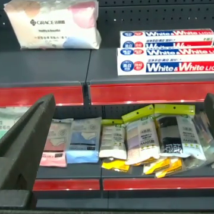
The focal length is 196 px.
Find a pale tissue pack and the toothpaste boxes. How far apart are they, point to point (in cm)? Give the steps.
Pale tissue pack: at (52, 24), depth ≈ 42.2 cm
Toothpaste boxes: at (172, 60), depth ≈ 35.3 cm
Difference in the image plane ≈ 25.7 cm
Depth difference = 42.2 − 35.3 = 6.9 cm
Distance = √(difference in the image plane² + depth difference²) = √(25.7² + 6.9²) = 26.6 cm
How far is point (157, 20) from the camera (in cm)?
58.5
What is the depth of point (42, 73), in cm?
39.9
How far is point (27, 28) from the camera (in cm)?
43.5
